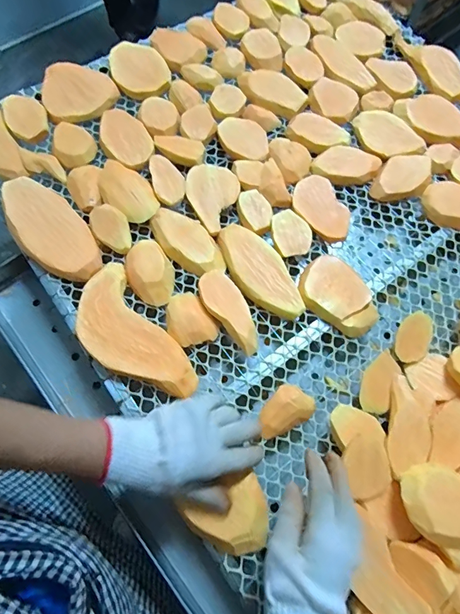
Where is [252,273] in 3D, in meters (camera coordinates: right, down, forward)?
(0.029, -0.046, 0.543)

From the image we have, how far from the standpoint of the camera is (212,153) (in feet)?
2.12

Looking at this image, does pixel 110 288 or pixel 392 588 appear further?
pixel 110 288

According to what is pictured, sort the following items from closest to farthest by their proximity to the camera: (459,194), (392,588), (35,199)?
(392,588) < (35,199) < (459,194)

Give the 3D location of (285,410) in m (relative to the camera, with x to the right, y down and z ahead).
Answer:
(0.065, 0.122, 0.480)

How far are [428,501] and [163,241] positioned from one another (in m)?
0.43

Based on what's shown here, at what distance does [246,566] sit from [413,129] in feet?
2.19

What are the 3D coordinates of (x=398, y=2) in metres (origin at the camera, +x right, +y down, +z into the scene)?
(0.655, -1.183, 1.552)

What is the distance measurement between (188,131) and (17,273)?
339 mm

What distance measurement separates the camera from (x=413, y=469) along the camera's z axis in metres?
0.45

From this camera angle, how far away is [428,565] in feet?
1.34

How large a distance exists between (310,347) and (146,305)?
222 mm

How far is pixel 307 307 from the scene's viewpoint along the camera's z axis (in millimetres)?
535

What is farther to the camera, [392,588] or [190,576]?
[190,576]

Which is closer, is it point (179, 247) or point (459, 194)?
point (179, 247)

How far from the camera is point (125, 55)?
66.7 centimetres

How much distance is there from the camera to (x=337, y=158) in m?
0.62

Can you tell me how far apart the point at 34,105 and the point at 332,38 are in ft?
1.74

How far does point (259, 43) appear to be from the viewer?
0.71 meters

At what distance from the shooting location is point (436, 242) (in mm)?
587

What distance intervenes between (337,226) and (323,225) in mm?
23

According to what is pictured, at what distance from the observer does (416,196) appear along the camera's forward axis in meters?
0.61

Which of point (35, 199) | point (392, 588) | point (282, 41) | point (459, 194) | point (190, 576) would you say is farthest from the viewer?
point (282, 41)
